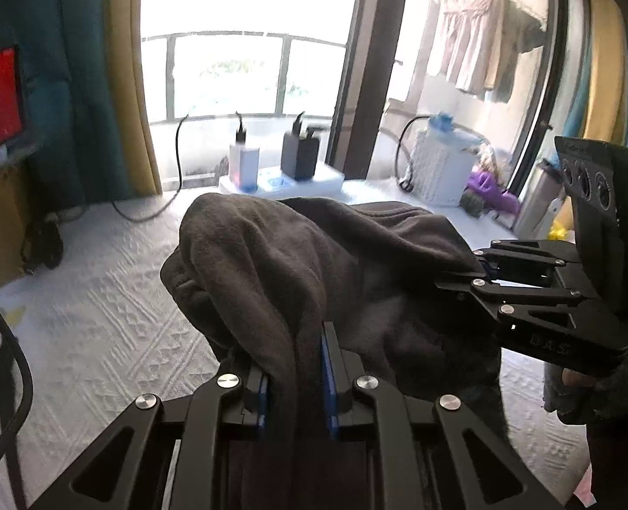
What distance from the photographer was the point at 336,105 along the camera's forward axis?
46.6 centimetres

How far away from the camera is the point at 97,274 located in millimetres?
215

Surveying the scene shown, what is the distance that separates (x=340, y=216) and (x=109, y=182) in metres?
0.33

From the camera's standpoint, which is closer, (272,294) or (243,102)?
(272,294)

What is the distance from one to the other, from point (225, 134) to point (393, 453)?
1792 millimetres

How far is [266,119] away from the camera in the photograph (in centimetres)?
168.6

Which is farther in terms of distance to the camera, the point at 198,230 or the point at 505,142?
the point at 505,142

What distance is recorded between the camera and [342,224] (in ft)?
0.55

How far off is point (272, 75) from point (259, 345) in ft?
6.49

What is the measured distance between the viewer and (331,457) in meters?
0.09

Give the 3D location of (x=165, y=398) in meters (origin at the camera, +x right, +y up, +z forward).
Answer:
(-0.104, -0.102, 0.150)

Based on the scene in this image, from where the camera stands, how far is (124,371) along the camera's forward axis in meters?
0.15

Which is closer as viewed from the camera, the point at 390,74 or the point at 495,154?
the point at 390,74

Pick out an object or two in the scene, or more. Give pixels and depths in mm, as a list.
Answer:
- dark grey garment [300,270]: 126 mm
- white textured bedspread [102,322]: 178 mm

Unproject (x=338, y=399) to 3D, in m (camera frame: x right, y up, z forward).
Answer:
(0.008, -0.043, 0.073)

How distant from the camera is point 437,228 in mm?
175

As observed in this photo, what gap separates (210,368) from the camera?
17.9 cm

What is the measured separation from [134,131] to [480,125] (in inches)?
94.77
